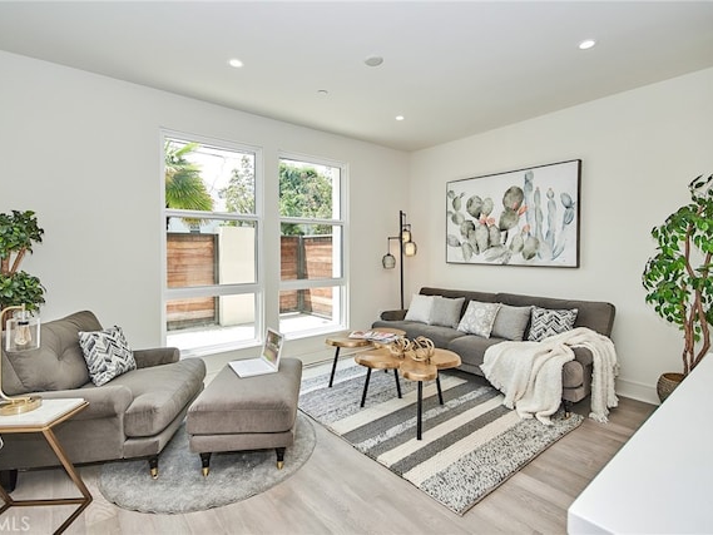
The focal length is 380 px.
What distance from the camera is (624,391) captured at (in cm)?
352

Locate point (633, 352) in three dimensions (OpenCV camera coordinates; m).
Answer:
(2.56, 0.79, 3.50)

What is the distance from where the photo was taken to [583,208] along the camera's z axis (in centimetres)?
378

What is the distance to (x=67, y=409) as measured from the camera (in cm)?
186

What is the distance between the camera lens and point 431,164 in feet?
17.3

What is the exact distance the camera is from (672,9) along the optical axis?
2270 millimetres

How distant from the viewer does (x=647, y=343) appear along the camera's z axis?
3413 mm

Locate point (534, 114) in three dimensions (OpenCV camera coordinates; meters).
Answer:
(1.89, -1.63, 4.03)

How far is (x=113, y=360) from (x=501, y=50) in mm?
3510

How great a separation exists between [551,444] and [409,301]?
3.16m

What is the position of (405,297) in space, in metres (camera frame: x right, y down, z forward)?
(0.73, 0.44, 5.60)

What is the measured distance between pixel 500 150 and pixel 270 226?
282 cm

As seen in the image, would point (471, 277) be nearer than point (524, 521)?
No

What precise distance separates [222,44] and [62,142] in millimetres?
1549

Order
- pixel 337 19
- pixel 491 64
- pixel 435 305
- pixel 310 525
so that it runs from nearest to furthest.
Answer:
pixel 310 525 → pixel 337 19 → pixel 491 64 → pixel 435 305

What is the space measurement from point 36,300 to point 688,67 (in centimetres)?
516

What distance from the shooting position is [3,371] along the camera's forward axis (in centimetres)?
206

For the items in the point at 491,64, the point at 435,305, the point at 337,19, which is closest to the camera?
the point at 337,19

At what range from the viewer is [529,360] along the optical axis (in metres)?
3.09

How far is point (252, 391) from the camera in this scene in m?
2.32

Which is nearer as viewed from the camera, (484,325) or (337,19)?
(337,19)

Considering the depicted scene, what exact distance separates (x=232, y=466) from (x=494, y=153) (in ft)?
13.6

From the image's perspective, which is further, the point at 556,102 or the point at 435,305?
the point at 435,305
